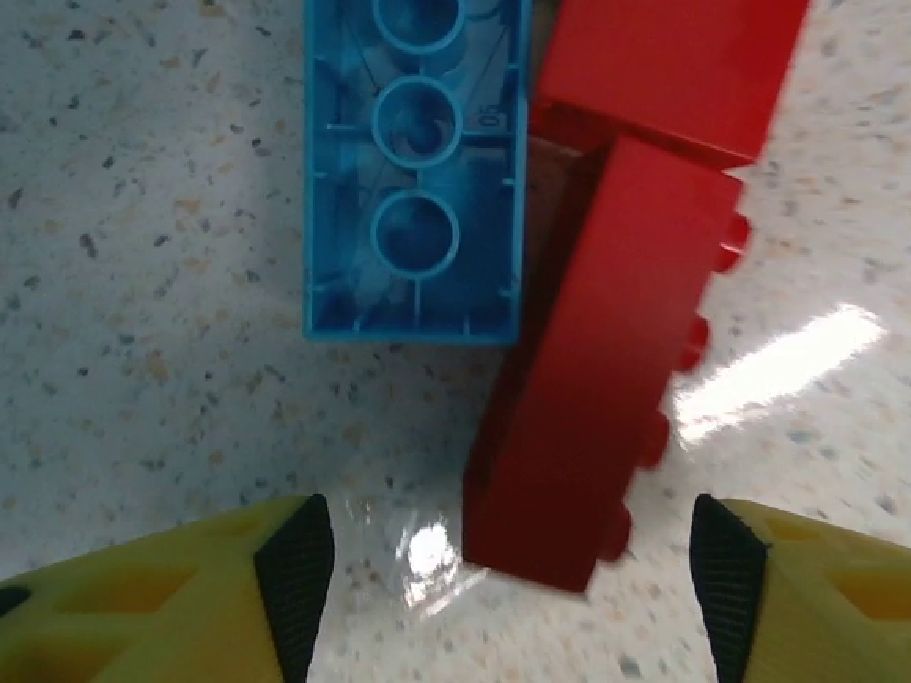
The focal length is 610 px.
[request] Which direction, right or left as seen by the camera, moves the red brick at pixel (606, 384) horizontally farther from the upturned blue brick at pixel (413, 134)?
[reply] right
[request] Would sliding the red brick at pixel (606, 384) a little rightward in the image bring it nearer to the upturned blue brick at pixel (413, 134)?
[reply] no
